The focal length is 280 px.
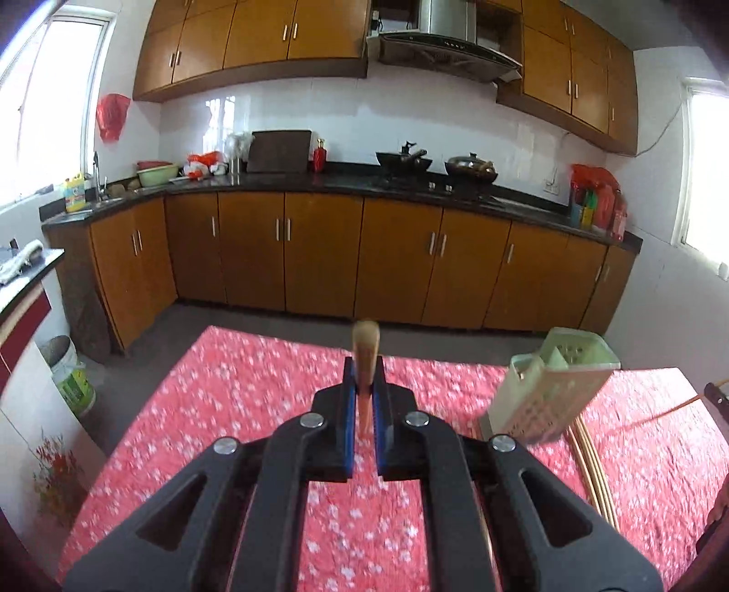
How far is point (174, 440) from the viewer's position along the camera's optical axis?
238 mm

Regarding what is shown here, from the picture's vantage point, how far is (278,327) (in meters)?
1.502

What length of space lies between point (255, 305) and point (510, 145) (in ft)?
6.501

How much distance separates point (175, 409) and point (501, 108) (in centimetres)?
218.6

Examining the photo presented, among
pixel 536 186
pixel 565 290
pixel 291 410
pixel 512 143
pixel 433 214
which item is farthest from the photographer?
pixel 536 186

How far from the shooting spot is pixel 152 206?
1.157 meters

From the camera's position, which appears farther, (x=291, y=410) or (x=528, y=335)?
(x=528, y=335)

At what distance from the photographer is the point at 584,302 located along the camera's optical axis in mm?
1441

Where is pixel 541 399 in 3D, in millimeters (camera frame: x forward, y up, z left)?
(234, -105, -184)

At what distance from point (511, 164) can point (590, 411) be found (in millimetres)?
1829

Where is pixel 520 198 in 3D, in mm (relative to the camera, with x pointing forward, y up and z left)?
(1698, 709, -1123)

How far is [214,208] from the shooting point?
4.176 feet

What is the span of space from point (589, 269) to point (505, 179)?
843 mm

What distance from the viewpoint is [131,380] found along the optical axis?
3.100 feet

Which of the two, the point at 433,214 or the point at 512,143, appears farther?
the point at 512,143

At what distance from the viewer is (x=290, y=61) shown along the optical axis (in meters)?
1.079

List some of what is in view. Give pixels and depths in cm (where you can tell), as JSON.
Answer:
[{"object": "red floral cloth", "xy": [228, 410], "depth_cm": 29.7}, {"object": "pale perforated utensil holder", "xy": [547, 396], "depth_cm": 23.2}, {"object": "bamboo chopstick", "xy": [365, 351]}]

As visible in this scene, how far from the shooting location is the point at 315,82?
4.661 ft
